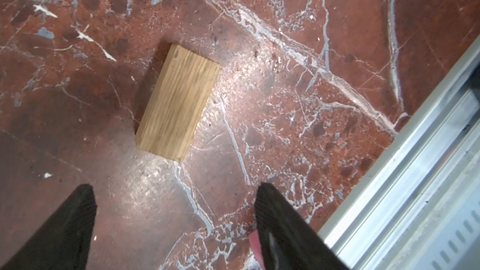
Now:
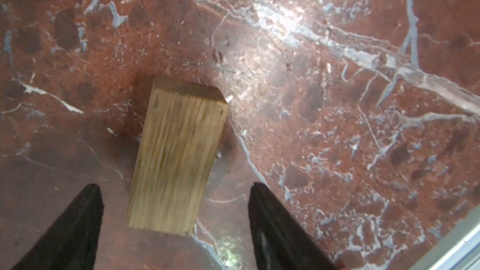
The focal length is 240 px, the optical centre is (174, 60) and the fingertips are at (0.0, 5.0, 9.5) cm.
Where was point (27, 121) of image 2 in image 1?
[73, 59]
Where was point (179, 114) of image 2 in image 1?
[189, 65]
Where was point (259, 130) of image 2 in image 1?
[233, 96]
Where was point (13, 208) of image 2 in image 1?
[38, 133]
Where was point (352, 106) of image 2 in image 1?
[291, 88]
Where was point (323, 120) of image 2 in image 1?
[273, 95]
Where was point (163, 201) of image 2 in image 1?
[167, 129]
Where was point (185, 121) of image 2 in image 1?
[192, 71]
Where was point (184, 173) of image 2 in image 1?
[185, 109]
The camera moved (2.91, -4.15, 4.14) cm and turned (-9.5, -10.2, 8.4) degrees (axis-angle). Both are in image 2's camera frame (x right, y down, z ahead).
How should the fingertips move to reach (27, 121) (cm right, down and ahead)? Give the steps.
Match in image 1: (73, 59)
Lens distortion: small
Corrected for the turn = (73, 59) rotated by (9.5, 10.2, -8.4) degrees = (118, 31)
Shift in x = 118 - 27 = 91 px
Pixels from centre = 118 - 174 = -56 px
Depth = (focal length * move right - pixels from centre * move ahead) / shift = (240 * 2.91 - (-56) * 4.14) / 91 = (698.4 - (-231.84)) / 91 = 930.24 / 91 = 10.2 cm
Right of the camera: about -6.3 cm
Down from the camera: about 2.4 cm
Offset = (right, down, depth) - fingertips = (-6.3, 2.4, 10.2) - (0.0, 5.0, 9.5) = (-6.3, -2.6, 0.7) cm
Between the fingers? no
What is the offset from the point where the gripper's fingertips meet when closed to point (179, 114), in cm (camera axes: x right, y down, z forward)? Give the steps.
Match in image 1: (189, 65)
Lens distortion: small
Corrected for the turn = (189, 65) rotated by (9.5, 10.2, -8.4) degrees = (231, 19)
Shift in y = 19 - 114 = -95 px
Pixels from centre = 19 - 60 = -41 px
Depth = (focal length * move down - pixels from centre * move ahead) / shift = (240 * (-4.15) - (-41) * 4.14) / (-95) = (-996 - (-169.74)) / (-95) = -826.26 / (-95) = 8.7 cm
Right of the camera: about 0.2 cm
Down from the camera: about 1.8 cm
Offset = (right, down, depth) - fingertips = (0.2, 1.8, 8.7) - (0.0, 5.0, 9.5) = (0.2, -3.2, -0.8) cm
Between the fingers? no
